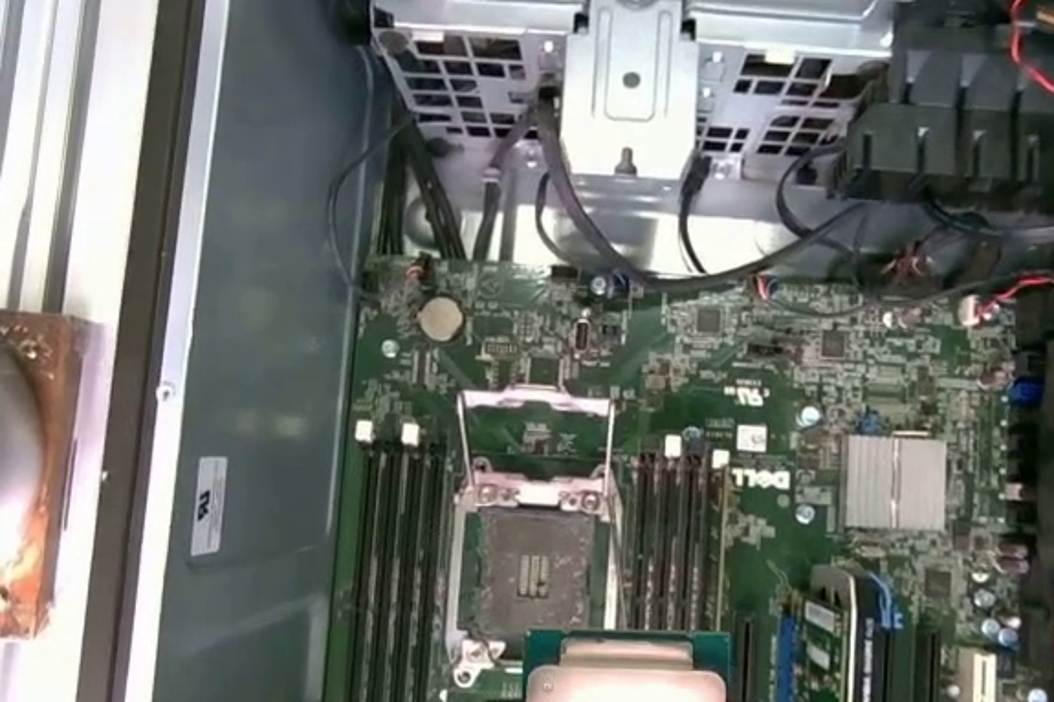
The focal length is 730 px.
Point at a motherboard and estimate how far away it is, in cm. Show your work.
Position in the image: (583, 451)
Opposite edges: (339, 521), (1018, 550)
Apparent size = sqrt((1018 - 339)^2 + (550 - 521)^2) = 680 px
Actual size ≈ 30.5 cm
Distance = focal length * actual size / apparent size = 730 * 30.5 / 680 = 32.7 cm
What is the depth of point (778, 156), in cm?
34.8
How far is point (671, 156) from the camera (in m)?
0.259
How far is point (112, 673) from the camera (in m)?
0.179
